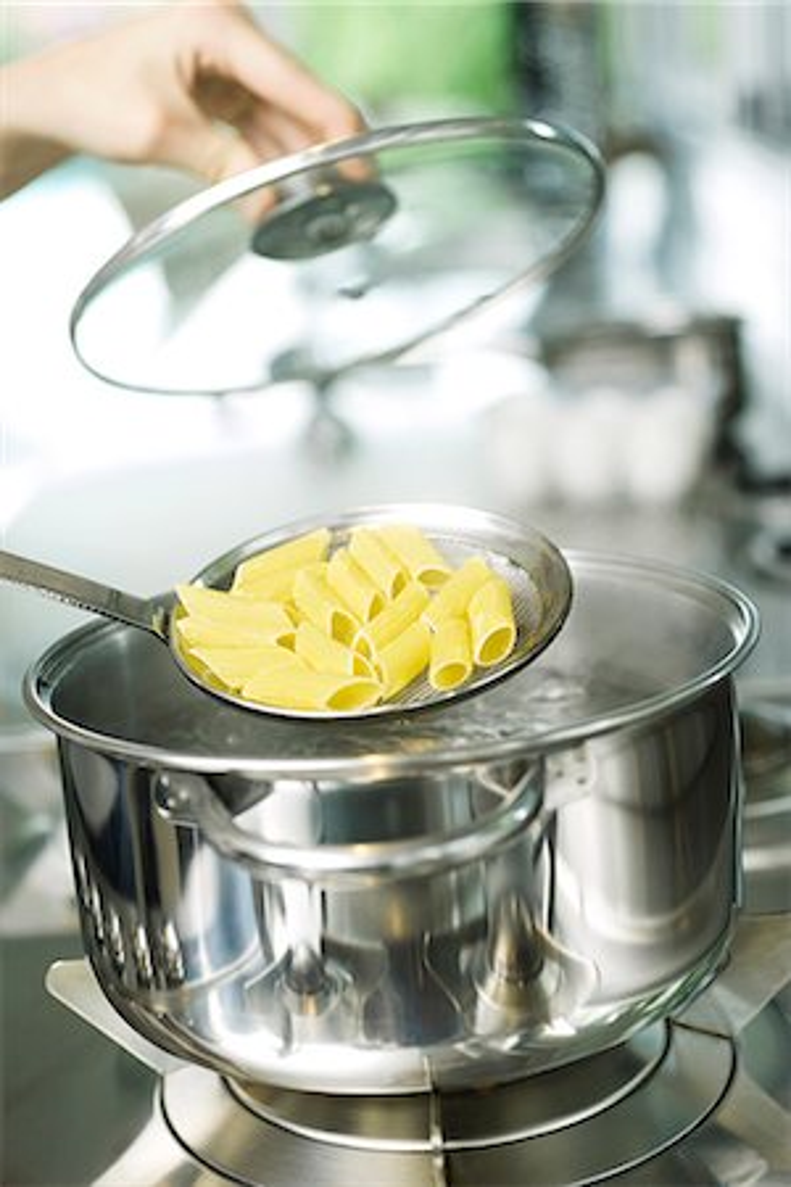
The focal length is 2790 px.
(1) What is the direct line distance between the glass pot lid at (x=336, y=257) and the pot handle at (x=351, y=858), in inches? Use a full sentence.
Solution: The Euclidean distance from the glass pot lid at (x=336, y=257) to the pot handle at (x=351, y=858) measures 13.4 in.
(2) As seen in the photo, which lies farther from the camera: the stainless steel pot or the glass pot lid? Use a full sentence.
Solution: Comparing the glass pot lid and the stainless steel pot, the more distant object is the glass pot lid.
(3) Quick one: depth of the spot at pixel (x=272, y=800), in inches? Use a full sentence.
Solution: The distance from the camera to the spot at pixel (x=272, y=800) comes out to 29.6 in.
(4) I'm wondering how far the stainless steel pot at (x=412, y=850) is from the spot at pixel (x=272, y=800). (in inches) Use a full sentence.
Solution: The segment joining the spot at pixel (x=272, y=800) and the stainless steel pot at (x=412, y=850) has a length of 1.6 in.
